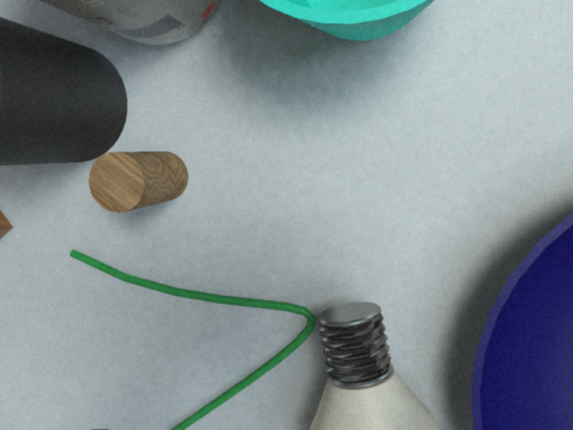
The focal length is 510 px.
The straight-line distance between the bulb near x=363, y=375 and the cylinder near x=137, y=179 is 112 millimeters.
Comparing point x=266, y=248 with point x=123, y=189, the nearer to the camera is point x=123, y=189.
The z-distance from the camera to the cylinder near x=137, y=179 is 189 millimeters.
Measured from the camera, the bulb near x=363, y=375 is 189 millimeters away.
Between point x=76, y=28 and point x=487, y=20, the one lying at greater depth is point x=76, y=28.
